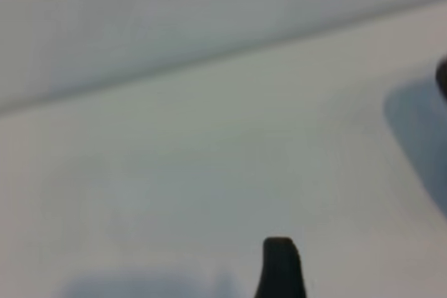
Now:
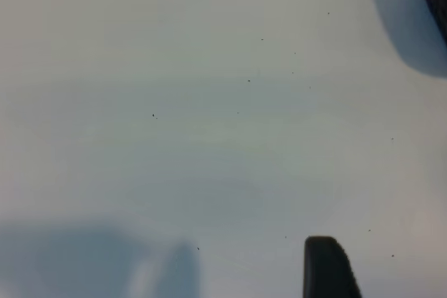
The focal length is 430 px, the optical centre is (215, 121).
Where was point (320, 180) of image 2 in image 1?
out of view
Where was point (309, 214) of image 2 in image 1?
out of view
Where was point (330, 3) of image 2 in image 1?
[365, 173]
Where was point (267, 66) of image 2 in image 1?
[319, 260]
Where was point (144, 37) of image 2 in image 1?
[197, 251]
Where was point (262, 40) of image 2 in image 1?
[308, 231]
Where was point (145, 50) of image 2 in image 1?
[200, 265]
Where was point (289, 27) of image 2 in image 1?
[330, 209]
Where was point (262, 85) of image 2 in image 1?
[319, 284]
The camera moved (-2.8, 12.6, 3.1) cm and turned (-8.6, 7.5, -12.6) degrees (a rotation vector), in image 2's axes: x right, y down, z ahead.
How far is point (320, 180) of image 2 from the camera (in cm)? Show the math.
Match in image 1: out of view, so can't triangulate
Estimated depth ≈ 33.1 cm
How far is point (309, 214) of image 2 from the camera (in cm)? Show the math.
Match in image 1: out of view, so can't triangulate
Estimated depth ≈ 31.8 cm
